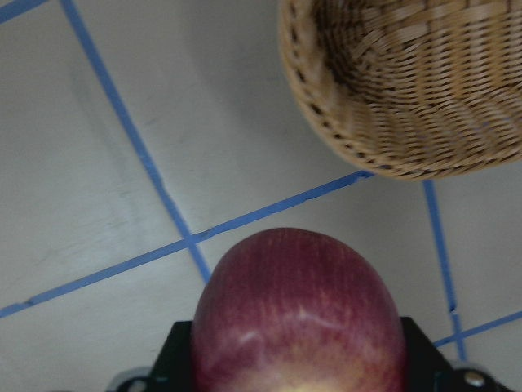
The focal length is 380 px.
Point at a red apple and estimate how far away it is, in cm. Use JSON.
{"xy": [296, 316], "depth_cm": 11.6}
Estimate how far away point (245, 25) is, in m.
0.30
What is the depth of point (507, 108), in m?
0.31
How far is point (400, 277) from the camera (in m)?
0.41
